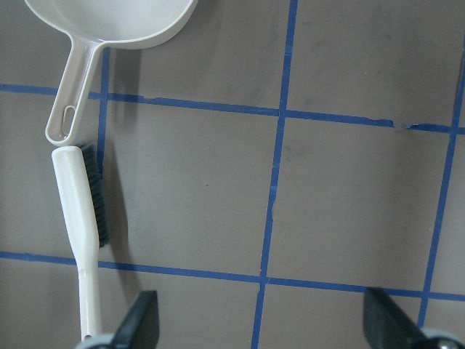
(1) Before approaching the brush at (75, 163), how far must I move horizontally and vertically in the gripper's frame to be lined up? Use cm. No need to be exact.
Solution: 21 left; 5 up
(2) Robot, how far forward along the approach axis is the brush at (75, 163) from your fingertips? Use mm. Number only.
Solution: 258
